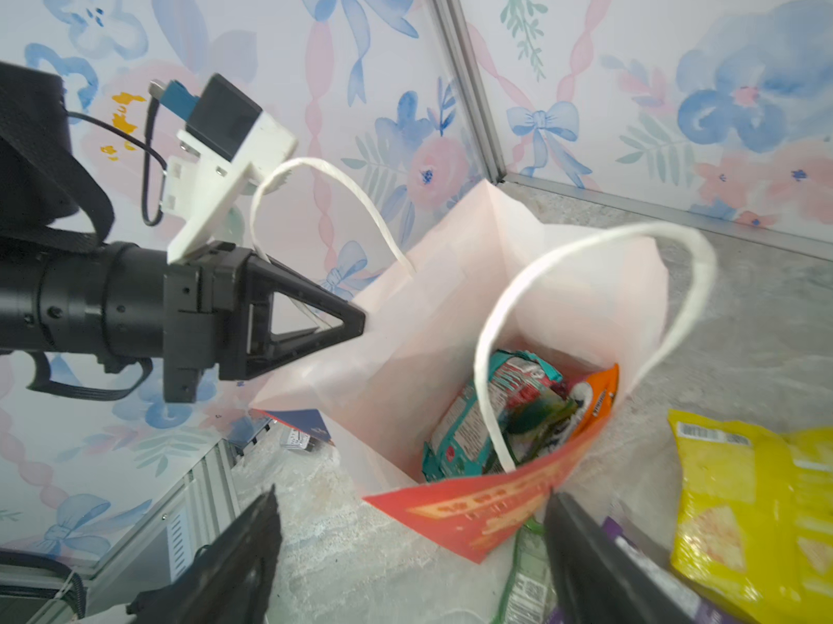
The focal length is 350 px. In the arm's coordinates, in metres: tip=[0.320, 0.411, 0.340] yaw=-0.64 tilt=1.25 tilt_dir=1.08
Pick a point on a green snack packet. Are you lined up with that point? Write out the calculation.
Green snack packet: pixel (529, 599)
Spot straight below the gripper: (564, 611)
Offset right in the image ≈ -0.026 m
Offset up in the image ≈ 0.008 m
Image right, in the arm's axes = (cos(yaw), sin(yaw)) = (cos(-0.64), sin(-0.64)) = (0.802, -0.597)
Image up, in the arm's axes = (-sin(yaw), cos(yaw)) = (0.597, 0.802)
Move = offset right × image right + offset up × image up = -0.026 × (0.802, -0.597) + 0.008 × (0.597, 0.802) = (-0.016, 0.022) m
New position = tip + move = (0.320, 0.411) + (-0.016, 0.022) = (0.304, 0.433) m
Distance to move = √((-0.016)² + 0.022²) = 0.027 m
Lined up (within 0.02 m)? 0.027 ≥ 0.02, so no
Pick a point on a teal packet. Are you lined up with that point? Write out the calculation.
Teal packet: pixel (459, 453)
Spot straight below the gripper: (564, 611)
Offset right in the image ≈ -0.048 m
Offset up in the image ≈ 0.098 m
Image right, in the arm's axes = (cos(yaw), sin(yaw)) = (cos(-0.64), sin(-0.64)) = (0.802, -0.597)
Image up, in the arm's axes = (-sin(yaw), cos(yaw)) = (0.597, 0.802)
Move = offset right × image right + offset up × image up = -0.048 × (0.802, -0.597) + 0.098 × (0.597, 0.802) = (0.020, 0.107) m
New position = tip + move = (0.320, 0.411) + (0.020, 0.107) = (0.340, 0.518) m
Distance to move = √(0.020² + 0.107²) = 0.109 m
Lined up (within 0.02 m)? 0.109 ≥ 0.02, so no
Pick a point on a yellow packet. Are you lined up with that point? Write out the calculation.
Yellow packet: pixel (785, 540)
Spot straight below the gripper: (564, 611)
Offset right in the image ≈ 0.171 m
Offset up in the image ≈ 0.030 m
Image right, in the arm's axes = (cos(yaw), sin(yaw)) = (cos(-0.64), sin(-0.64)) = (0.802, -0.597)
Image up, in the arm's axes = (-sin(yaw), cos(yaw)) = (0.597, 0.802)
Move = offset right × image right + offset up × image up = 0.171 × (0.802, -0.597) + 0.030 × (0.597, 0.802) = (0.155, -0.078) m
New position = tip + move = (0.320, 0.411) + (0.155, -0.078) = (0.475, 0.333) m
Distance to move = √(0.155² + (-0.078)²) = 0.174 m
Lined up (within 0.02 m)? 0.174 ≥ 0.02, so no
